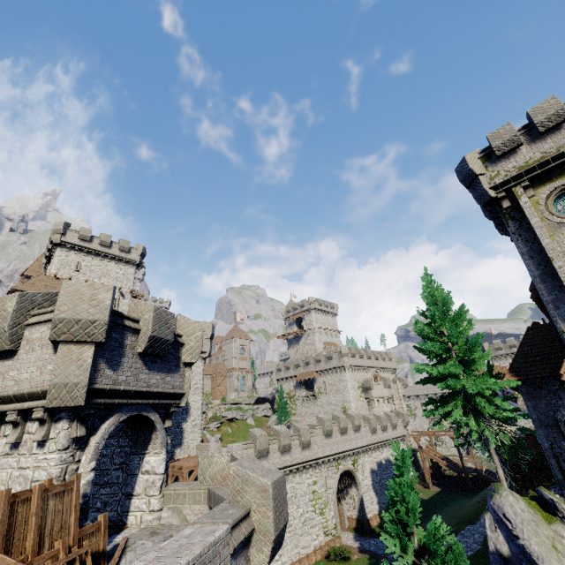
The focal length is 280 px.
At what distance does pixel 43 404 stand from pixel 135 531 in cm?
547

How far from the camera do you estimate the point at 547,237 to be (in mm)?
15609

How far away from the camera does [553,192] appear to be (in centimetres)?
1642

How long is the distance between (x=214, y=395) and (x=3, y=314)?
7046 cm

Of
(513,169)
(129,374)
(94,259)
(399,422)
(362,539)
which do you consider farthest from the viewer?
(399,422)

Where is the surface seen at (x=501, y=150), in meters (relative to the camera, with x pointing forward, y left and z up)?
(17.94, -13.93, 8.38)

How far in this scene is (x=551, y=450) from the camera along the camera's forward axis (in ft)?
52.6

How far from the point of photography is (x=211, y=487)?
998cm

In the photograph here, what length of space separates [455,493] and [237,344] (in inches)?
2124

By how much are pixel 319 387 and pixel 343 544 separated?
92.4ft

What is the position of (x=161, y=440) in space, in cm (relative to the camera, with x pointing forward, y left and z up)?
(1090, 468, -608)

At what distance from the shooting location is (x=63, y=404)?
307 inches

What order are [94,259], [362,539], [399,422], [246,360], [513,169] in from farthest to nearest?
[246,360] > [399,422] > [94,259] > [362,539] > [513,169]

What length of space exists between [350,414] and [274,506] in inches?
1297

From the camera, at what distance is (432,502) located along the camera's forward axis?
130 ft

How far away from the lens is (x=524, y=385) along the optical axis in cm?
1747

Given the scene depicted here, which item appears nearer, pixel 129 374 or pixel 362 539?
pixel 129 374

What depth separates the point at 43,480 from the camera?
6816 millimetres

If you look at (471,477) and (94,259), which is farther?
(471,477)

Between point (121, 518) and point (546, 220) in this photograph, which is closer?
point (121, 518)

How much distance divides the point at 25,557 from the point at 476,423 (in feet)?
61.2

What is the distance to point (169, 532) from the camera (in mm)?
9156

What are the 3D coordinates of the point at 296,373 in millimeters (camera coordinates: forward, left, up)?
(62188, -3012, -20114)
